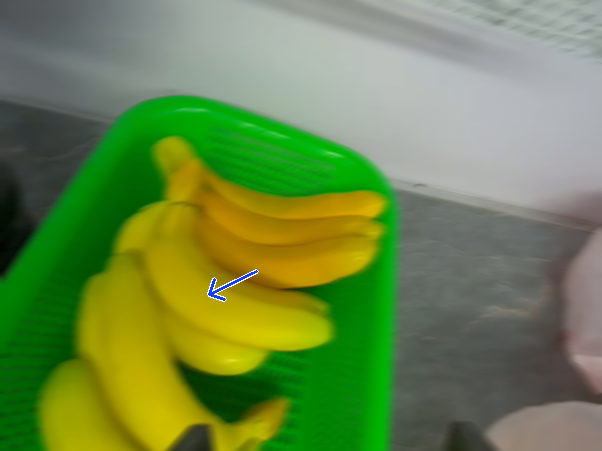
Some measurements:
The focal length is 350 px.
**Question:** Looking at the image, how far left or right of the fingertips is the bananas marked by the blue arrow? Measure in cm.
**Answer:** left 8.5 centimetres

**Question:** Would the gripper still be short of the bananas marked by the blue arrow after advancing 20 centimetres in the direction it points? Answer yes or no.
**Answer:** no

